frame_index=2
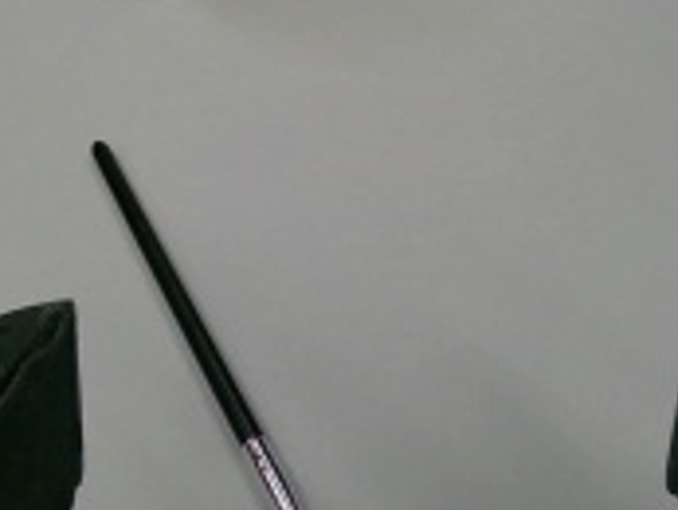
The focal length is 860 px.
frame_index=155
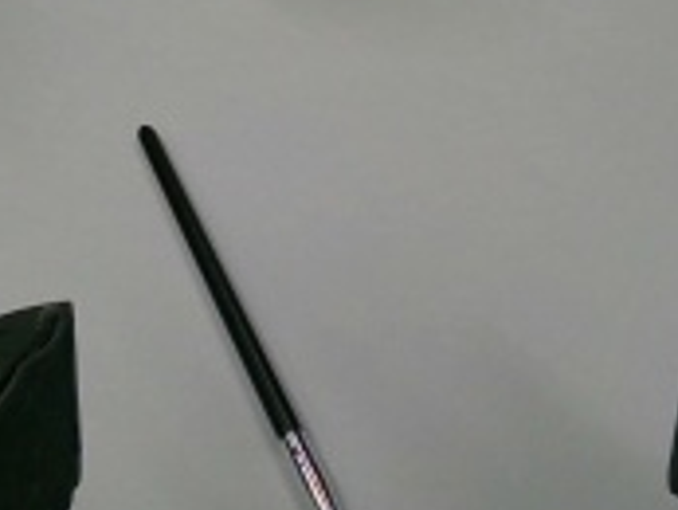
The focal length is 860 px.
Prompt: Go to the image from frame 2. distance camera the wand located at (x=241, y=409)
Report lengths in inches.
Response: 7.5 inches

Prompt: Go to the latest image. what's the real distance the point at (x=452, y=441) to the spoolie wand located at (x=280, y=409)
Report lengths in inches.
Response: 1.5 inches

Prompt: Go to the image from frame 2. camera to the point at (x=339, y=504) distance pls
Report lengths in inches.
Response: 7.0 inches

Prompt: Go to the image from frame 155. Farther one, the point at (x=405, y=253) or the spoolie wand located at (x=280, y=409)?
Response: the point at (x=405, y=253)

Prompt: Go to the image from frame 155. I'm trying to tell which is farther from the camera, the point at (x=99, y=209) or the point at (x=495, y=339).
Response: the point at (x=99, y=209)

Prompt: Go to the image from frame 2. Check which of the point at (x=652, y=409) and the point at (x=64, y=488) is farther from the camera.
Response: the point at (x=652, y=409)

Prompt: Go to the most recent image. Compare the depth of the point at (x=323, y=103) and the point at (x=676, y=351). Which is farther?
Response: the point at (x=323, y=103)

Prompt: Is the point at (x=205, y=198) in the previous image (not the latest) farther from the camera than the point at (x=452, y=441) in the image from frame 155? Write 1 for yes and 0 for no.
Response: 1

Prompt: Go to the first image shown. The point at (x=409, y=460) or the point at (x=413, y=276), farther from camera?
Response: the point at (x=413, y=276)

